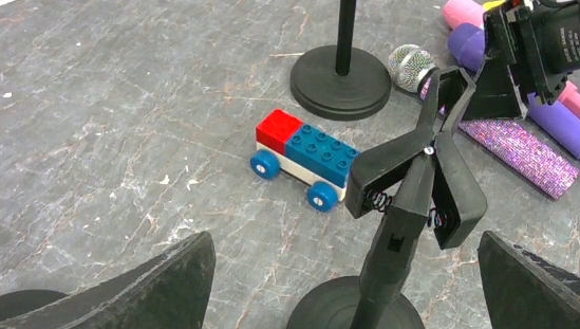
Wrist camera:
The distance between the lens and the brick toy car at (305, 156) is 40.1cm.
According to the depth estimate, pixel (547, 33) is 35.5cm from the camera.
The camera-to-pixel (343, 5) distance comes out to 44.5cm.
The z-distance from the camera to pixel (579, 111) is 48.6cm.
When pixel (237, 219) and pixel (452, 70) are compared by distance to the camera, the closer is pixel (452, 70).
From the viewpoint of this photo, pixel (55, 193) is 43.0cm away.
